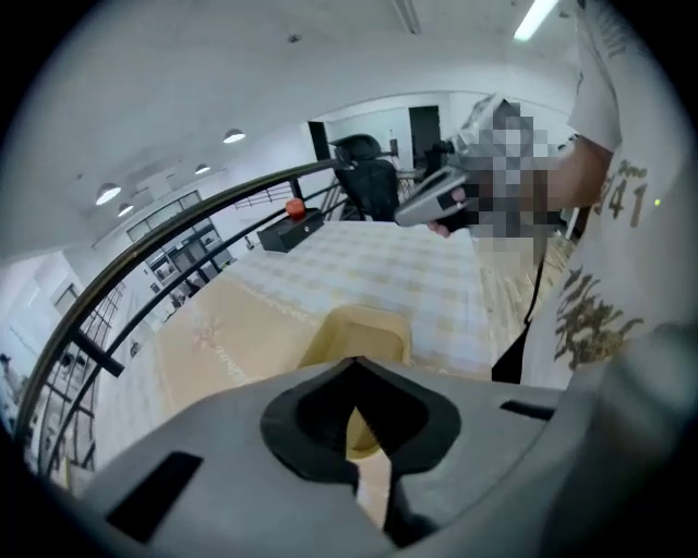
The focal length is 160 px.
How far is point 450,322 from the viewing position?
0.250 metres

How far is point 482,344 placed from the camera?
0.205m

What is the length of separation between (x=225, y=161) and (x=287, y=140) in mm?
2713

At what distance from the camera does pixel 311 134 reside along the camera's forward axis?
12.373 feet

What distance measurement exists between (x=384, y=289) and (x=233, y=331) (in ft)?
1.110

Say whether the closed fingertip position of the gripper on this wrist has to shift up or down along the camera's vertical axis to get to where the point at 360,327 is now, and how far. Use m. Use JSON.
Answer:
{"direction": "down", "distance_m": 0.028}

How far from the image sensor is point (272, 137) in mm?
3765

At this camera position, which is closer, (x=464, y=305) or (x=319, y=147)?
(x=464, y=305)

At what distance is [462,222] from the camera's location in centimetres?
18.6

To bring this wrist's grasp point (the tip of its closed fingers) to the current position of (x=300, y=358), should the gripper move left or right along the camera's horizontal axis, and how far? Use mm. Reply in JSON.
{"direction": "left", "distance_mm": 90}

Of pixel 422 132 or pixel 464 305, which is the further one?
pixel 422 132

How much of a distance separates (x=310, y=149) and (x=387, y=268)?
16.805 ft

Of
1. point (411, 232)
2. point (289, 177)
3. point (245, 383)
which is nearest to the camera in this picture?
point (245, 383)

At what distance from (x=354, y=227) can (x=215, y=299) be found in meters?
0.540

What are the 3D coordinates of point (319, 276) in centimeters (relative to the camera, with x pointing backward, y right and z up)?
(-41.3, -8.2, 0.1)

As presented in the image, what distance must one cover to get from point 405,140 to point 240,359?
5.723 meters

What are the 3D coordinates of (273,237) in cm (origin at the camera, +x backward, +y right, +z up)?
(-53.9, -27.3, 14.0)

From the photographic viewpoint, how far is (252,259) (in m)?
0.563

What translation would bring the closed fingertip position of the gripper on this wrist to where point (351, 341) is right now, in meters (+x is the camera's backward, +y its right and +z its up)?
(-0.134, -0.007, -0.047)

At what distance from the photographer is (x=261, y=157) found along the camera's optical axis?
424.9 cm

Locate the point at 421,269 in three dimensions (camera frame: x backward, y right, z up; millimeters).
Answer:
(-369, 165, 17)

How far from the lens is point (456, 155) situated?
153 millimetres

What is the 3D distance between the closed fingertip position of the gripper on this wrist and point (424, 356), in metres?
0.158

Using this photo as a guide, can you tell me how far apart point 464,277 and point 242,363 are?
477 millimetres

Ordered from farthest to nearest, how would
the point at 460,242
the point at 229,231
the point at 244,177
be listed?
the point at 229,231 > the point at 244,177 > the point at 460,242

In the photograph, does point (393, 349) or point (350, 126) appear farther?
point (350, 126)

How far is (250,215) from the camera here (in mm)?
5351
